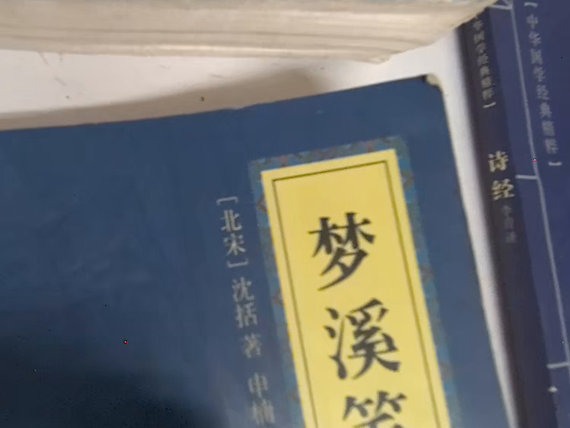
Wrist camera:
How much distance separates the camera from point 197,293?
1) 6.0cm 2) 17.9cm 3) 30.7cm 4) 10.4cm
4) 10.4cm
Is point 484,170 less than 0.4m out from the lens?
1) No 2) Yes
2) Yes
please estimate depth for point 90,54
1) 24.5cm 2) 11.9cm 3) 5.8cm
2) 11.9cm
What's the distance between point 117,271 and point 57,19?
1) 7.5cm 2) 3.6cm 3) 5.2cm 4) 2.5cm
3) 5.2cm
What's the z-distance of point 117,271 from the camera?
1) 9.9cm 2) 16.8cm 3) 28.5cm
1) 9.9cm
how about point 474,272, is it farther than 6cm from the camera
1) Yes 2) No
1) Yes
